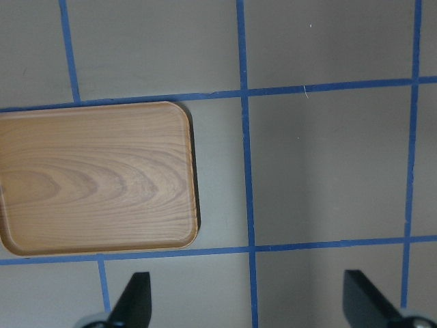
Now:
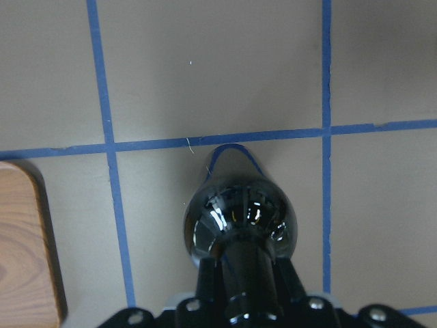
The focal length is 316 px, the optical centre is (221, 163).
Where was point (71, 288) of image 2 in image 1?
[205, 205]
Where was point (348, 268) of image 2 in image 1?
[427, 196]
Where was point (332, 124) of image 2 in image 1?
[420, 75]
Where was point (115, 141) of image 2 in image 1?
[248, 87]
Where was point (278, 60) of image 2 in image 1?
[379, 23]
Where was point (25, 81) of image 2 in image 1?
[185, 41]
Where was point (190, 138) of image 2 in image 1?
[306, 86]
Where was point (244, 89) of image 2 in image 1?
[351, 46]
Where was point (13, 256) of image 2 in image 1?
[165, 178]
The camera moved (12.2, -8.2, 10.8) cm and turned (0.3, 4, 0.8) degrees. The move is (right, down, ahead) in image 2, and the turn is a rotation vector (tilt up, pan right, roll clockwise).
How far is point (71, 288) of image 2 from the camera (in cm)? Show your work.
In image 1: (205, 205)
Lens distortion: small
Corrected for the turn = (205, 205) rotated by (-0.3, -4, -0.8) degrees = (183, 207)
Parallax in x = 183 - 71 = 112 px
Pixels from centre = 183 - 221 = -38 px
Depth = (focal length * move right - pixels from centre * move ahead) / parallax = (316 * 12.2 - (-38) * 10.8) / 112 = (3855.2 - (-410.4)) / 112 = 4265.6 / 112 = 38.1 cm
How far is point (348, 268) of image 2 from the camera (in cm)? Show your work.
In image 1: (427, 196)
Lens distortion: small
Corrected for the turn = (427, 196) rotated by (-0.3, -4, -0.8) degrees = (397, 194)
Parallax in y = 194 - 268 = -74 px
Pixels from centre = 194 - 163 = 31 px
Depth = (focal length * move down - pixels from centre * move ahead) / parallax = (316 * (-8.2) - 31 * 10.8) / (-74) = (-2591.2 - 334.8) / (-74) = -2926 / (-74) = 39.5 cm
